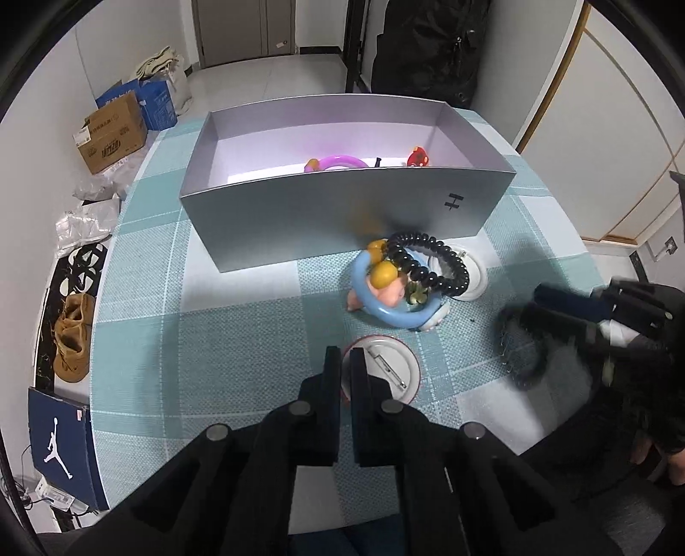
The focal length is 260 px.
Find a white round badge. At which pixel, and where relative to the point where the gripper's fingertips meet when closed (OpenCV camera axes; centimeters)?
(477, 277), offset (8.9, -4.4, 2.6)

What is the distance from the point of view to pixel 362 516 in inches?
3.63

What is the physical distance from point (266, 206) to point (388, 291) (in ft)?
0.232

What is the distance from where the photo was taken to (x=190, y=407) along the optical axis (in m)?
0.111

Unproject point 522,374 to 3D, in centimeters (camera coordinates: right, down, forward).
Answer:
(11.2, 5.1, 13.0)

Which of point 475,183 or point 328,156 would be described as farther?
point 328,156

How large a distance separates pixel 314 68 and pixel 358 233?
6.450 ft

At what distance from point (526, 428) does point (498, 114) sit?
1.638 feet

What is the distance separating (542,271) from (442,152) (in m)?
0.128

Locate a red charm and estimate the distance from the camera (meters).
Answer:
[418, 157], 0.184 meters

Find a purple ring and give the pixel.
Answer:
(338,163)

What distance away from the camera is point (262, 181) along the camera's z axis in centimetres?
9.8

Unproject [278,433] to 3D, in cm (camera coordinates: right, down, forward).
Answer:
(-1.8, 4.1, 6.7)

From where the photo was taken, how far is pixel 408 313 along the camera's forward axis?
12.0 cm

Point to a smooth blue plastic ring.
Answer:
(394,312)

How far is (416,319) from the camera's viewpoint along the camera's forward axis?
121 mm

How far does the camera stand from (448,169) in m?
0.112

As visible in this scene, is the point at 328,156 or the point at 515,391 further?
the point at 328,156

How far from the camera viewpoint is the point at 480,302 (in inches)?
5.94

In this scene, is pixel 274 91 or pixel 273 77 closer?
pixel 274 91

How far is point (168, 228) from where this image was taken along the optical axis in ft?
0.524
